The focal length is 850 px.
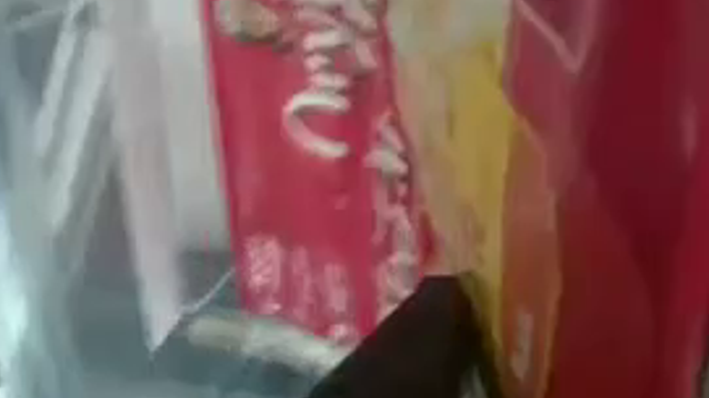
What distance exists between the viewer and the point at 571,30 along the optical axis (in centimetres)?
6.8

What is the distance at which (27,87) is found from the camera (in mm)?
130

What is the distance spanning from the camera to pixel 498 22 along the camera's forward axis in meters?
0.08

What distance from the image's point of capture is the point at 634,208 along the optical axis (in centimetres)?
6.3

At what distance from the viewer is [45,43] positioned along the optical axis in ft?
0.43

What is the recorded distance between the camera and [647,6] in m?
0.06

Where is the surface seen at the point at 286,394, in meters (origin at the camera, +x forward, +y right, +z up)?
(0.204, -0.016, -0.046)

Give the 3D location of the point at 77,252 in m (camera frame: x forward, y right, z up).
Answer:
(0.154, -0.049, -0.009)

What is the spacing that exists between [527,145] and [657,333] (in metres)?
0.02

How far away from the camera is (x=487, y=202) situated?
3.40 inches

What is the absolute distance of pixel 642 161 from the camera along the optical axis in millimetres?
62

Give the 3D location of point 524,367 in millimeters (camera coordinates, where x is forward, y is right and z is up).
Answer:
(82, 17, -16)

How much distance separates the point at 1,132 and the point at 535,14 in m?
0.09

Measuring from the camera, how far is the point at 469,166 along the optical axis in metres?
0.09
